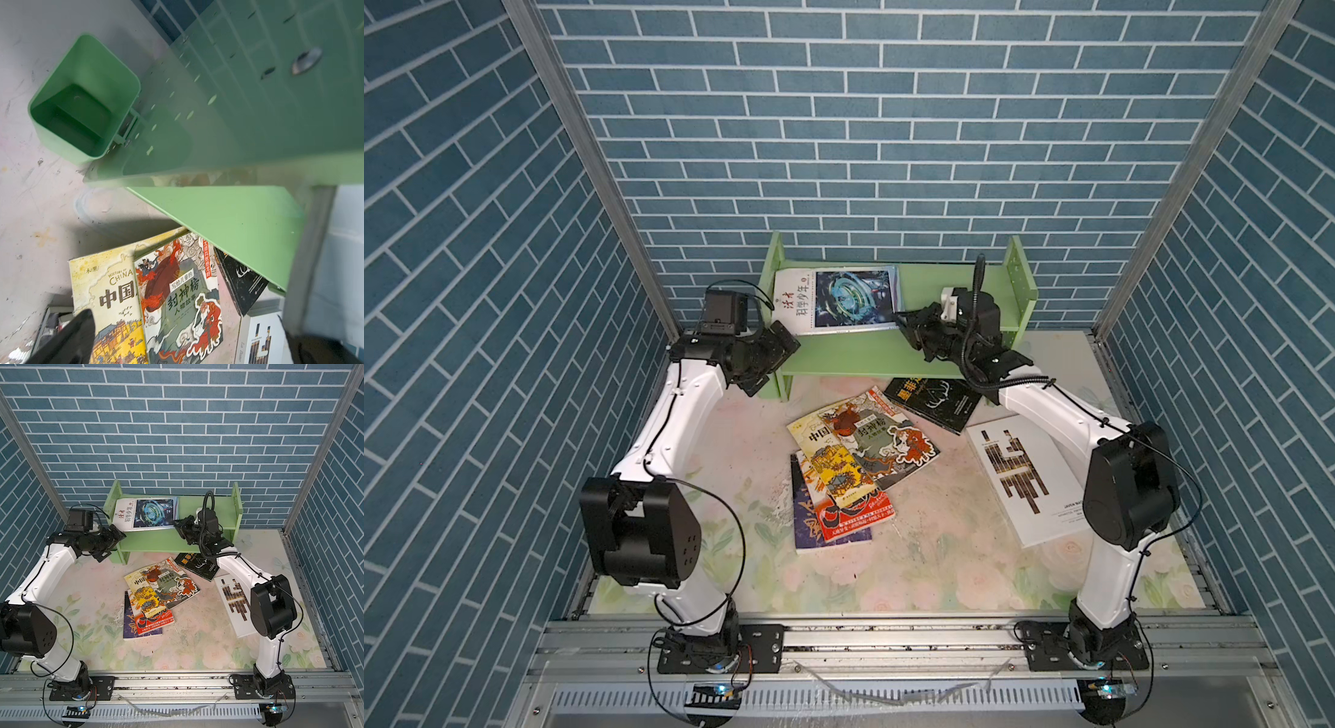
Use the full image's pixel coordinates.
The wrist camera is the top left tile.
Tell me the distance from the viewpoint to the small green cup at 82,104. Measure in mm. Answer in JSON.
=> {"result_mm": 251}
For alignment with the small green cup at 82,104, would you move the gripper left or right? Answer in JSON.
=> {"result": "left"}
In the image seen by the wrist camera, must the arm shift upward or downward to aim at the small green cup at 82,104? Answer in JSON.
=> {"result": "up"}
